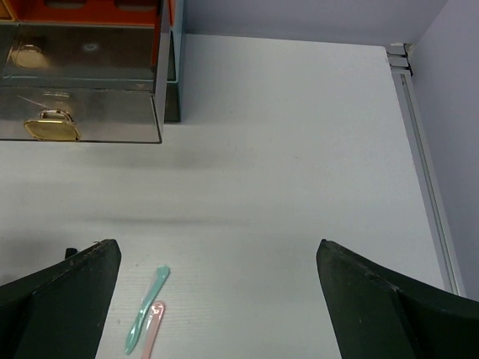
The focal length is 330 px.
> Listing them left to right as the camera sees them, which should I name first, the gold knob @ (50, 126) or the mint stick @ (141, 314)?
the gold knob
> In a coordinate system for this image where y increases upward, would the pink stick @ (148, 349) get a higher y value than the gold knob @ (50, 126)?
no
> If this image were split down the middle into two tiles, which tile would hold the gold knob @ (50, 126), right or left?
left
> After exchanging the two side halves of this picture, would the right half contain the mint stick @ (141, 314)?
yes
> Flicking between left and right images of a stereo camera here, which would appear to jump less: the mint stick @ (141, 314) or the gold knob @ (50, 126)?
the mint stick
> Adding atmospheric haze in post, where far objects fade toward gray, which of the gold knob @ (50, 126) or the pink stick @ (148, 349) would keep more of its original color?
the gold knob
